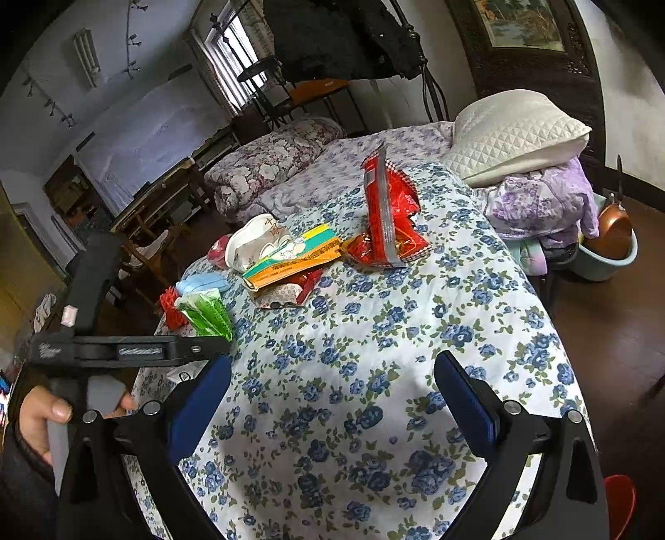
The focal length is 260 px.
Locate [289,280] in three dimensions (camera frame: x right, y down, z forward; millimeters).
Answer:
(-41, -3, 234)

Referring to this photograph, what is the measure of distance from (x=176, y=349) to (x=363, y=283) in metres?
0.162

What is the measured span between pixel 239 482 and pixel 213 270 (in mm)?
330

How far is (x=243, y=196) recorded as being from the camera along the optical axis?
1148 mm

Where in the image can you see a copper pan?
[607, 249]

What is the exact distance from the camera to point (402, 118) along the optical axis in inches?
49.34

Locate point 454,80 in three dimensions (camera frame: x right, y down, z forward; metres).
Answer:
(0.581, -0.976, 0.836)

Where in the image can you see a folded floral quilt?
(270, 166)

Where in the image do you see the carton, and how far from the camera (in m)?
(294, 260), 0.241 m

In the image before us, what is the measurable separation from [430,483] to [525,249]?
0.443 m

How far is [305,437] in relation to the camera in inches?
5.89

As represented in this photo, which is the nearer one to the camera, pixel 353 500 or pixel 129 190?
pixel 353 500

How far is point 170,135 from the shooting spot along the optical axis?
87.34 inches

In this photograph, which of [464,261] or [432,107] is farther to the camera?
[432,107]

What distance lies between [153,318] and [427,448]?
198.9 cm

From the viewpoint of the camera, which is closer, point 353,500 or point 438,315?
point 353,500

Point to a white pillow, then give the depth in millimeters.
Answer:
(520, 128), 316 millimeters

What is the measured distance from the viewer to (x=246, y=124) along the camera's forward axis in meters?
2.558

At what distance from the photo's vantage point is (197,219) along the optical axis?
9.274 feet

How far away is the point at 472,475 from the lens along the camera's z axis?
92 millimetres

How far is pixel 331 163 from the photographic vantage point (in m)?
1.205
